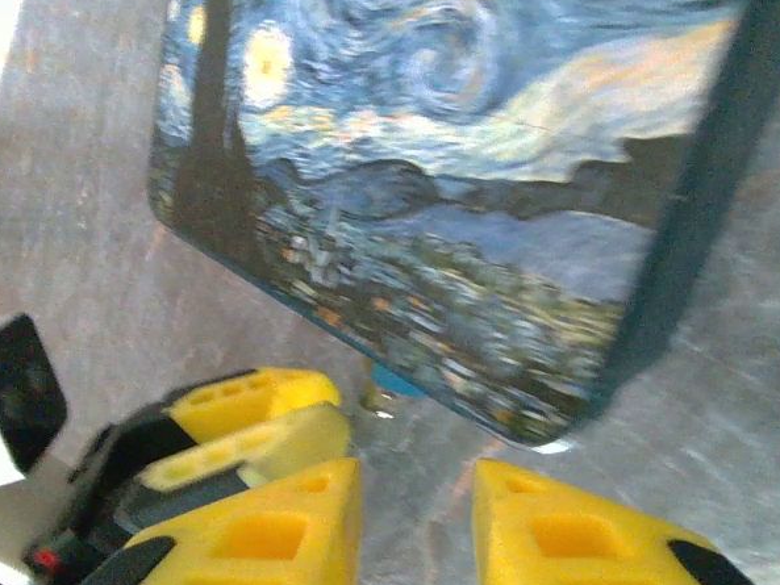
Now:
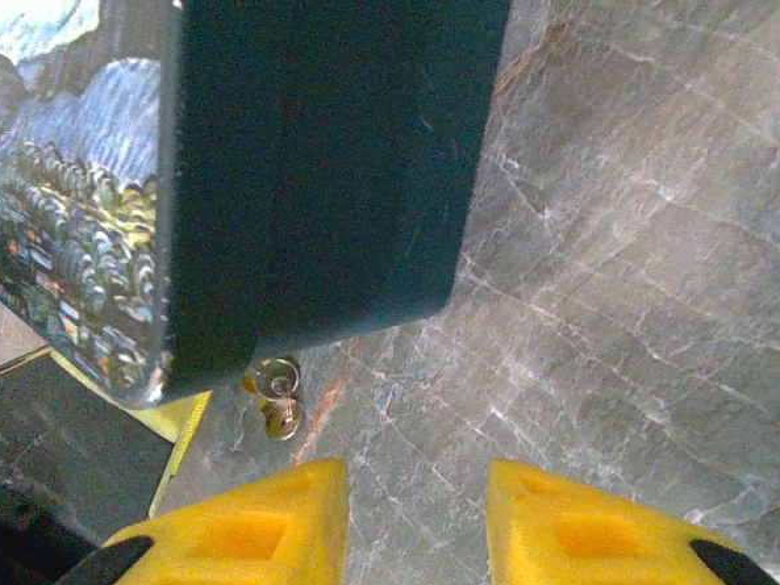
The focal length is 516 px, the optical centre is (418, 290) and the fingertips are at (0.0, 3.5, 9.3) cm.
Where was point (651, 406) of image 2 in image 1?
out of view
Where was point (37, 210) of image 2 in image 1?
[429, 286]
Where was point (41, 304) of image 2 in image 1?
[411, 354]
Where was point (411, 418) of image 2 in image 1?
[603, 448]
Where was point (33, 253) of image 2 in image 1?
[412, 315]
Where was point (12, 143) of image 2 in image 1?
[405, 229]
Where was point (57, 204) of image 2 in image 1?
[463, 288]
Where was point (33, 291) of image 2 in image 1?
[403, 342]
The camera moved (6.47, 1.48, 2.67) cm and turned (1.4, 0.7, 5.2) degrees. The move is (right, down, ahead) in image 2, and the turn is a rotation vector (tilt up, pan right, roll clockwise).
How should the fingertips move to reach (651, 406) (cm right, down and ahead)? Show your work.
Match in image 1: out of view, so can't triangulate
Estimated depth ~ 10.2 cm
Right of the camera = (x - centre x) * depth / focal length = (651 - 418) * 10.2 / 516 = 4.6 cm
Down from the camera = (y - centre y) * depth / focal length = (406 - 290) * 10.2 / 516 = 2.3 cm
Offset = (right, down, depth) - fingertips = (4.6, 2.3, 10.2) - (0.0, 3.5, 9.3) = (4.6, -1.2, 0.9) cm
Would the fingertips close on that exact spot? maybe
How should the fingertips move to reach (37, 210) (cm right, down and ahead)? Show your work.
Match in image 1: (429, 286)
Lens distortion: small
Corrected for the turn = (429, 286) rotated by (-1.4, -0.7, -5.2) degrees = (423, 298)
Disparity in x = 423 - 37 = 386 px
Pixels from centre = 423 - 418 = 5 px
Depth = (focal length * move right - pixels from centre * move ahead) / disparity = (516 * 6.47 - 5 * 2.67) / 386 = (3338.52 - 13.35) / 386 = 3325.17 / 386 = 8.6 cm
Right of the camera = (x - centre x) * depth / focal length = (37 - 418) * 8.6 / 516 = -6.3 cm
Down from the camera = (y - centre y) * depth / focal length = (210 - 290) * 8.6 / 516 = -1.3 cm
Offset = (right, down, depth) - fingertips = (-6.3, -1.3, 8.6) - (0.0, 3.5, 9.3) = (-6.3, -4.8, -0.7) cm
Would the fingertips close on that exact spot? no
